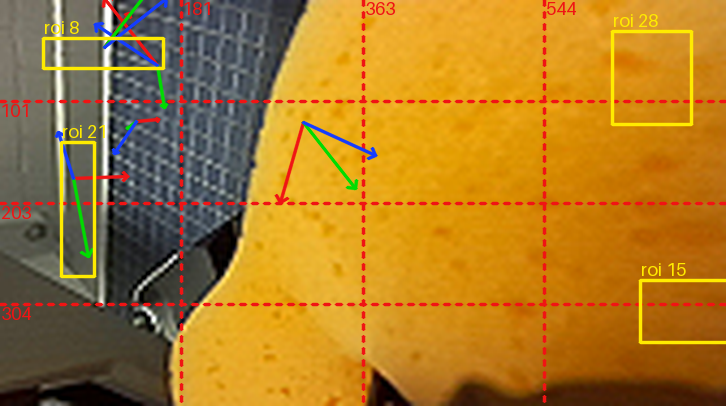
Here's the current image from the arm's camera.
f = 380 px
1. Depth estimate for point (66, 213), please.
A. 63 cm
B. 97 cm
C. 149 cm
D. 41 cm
B
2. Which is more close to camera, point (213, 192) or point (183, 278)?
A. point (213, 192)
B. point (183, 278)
B
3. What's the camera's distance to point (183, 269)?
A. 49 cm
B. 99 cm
A
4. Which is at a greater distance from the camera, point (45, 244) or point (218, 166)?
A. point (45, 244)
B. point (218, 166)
A
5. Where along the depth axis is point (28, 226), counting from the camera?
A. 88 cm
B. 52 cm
A
